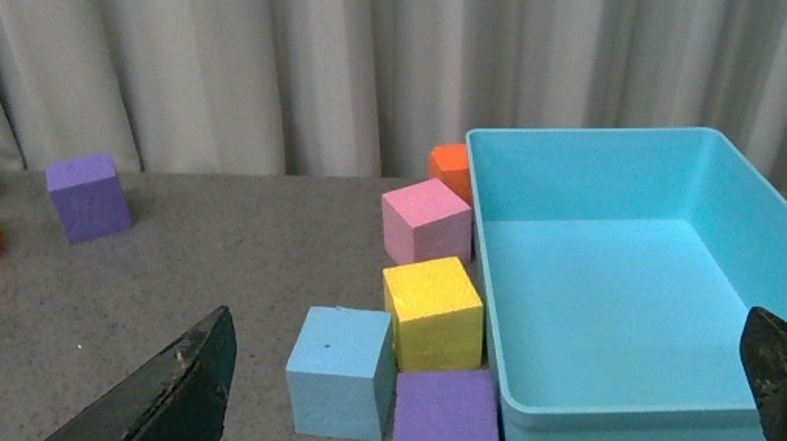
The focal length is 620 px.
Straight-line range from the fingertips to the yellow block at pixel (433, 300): 34.1 centimetres.
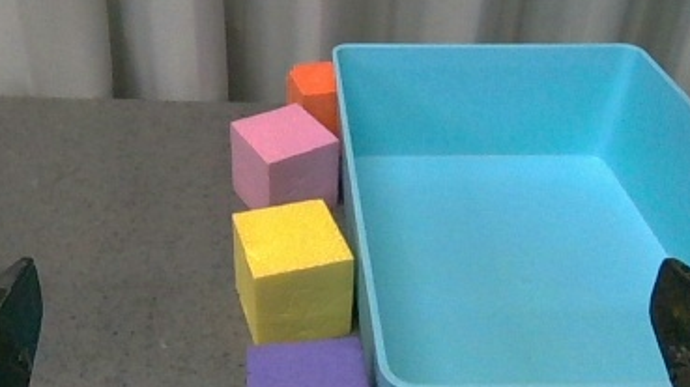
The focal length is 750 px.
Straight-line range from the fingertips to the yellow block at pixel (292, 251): 33.5 centimetres.
